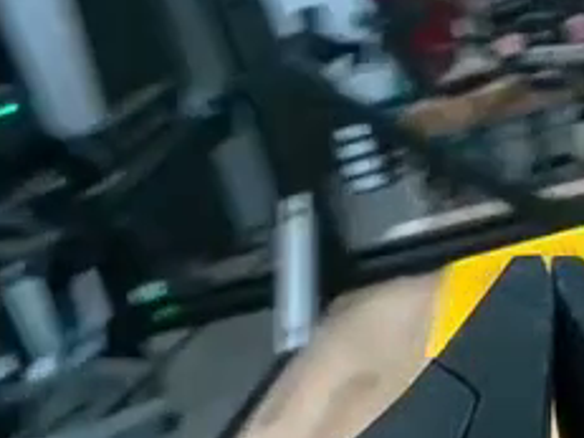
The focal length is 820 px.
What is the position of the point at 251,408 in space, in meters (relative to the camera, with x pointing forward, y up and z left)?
(0.647, -0.140, 0.026)

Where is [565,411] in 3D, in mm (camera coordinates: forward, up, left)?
(90, -22, -30)

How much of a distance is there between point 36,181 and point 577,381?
784 millimetres

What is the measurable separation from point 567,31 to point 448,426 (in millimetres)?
534

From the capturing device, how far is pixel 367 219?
85.8 cm

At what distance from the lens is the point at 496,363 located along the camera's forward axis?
0.07 m

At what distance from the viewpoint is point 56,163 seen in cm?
85.6

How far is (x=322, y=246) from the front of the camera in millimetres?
818

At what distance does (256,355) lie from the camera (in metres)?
0.75

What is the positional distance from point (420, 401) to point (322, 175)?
743 mm

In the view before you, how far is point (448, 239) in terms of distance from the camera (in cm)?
79.1

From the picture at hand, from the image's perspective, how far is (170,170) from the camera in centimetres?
96.2

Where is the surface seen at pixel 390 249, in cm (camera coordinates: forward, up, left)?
(82.9, -3.0, -10.0)

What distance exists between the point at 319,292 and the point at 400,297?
9.5 centimetres

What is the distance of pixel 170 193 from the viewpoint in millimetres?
977

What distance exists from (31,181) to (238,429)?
1.107 ft

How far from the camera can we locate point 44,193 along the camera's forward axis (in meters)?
0.82

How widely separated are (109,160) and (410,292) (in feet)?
1.15
